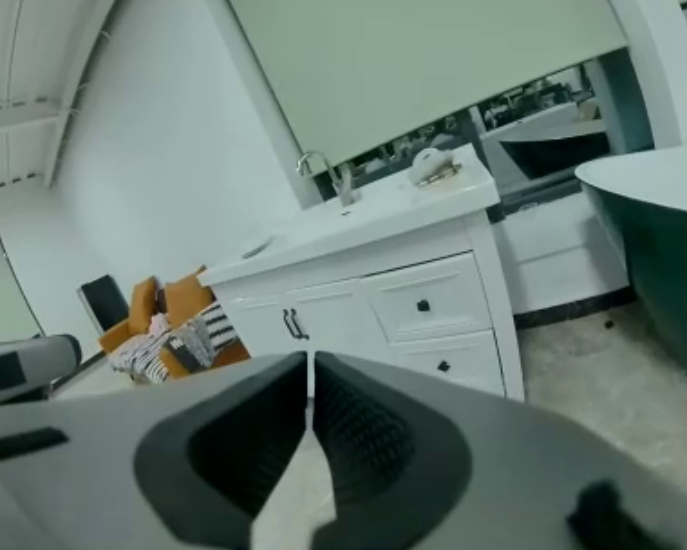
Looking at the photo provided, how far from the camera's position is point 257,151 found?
1.185m

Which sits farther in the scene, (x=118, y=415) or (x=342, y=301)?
(x=342, y=301)

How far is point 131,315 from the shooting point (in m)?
2.188

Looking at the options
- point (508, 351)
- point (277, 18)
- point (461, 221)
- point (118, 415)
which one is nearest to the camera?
point (118, 415)

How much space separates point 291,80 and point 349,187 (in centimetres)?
69.9

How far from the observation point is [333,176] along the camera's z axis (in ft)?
3.401

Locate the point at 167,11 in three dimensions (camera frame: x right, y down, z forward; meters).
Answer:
(-1.009, -1.497, 0.922)

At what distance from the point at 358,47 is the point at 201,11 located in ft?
2.908

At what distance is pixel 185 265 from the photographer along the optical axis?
1.886 metres

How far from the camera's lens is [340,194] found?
1049 mm

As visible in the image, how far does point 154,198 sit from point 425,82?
193.4 centimetres

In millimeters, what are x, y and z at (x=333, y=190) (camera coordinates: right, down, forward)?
(-50, -461, 1452)

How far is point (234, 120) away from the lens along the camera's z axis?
3.747ft

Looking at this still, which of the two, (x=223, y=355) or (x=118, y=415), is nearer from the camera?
(x=118, y=415)

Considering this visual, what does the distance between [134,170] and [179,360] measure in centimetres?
154.9

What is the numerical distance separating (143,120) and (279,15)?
3.880ft

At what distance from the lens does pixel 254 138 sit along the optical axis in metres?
1.156

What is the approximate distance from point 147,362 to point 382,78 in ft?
6.836

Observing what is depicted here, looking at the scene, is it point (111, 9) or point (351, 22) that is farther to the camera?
point (111, 9)

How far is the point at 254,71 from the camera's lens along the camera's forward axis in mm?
1102

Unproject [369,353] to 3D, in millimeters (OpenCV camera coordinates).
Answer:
(84, 249, 875)

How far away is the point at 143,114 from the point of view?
1348 mm

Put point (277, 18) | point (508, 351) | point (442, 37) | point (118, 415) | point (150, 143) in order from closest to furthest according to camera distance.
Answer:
point (118, 415), point (508, 351), point (442, 37), point (277, 18), point (150, 143)
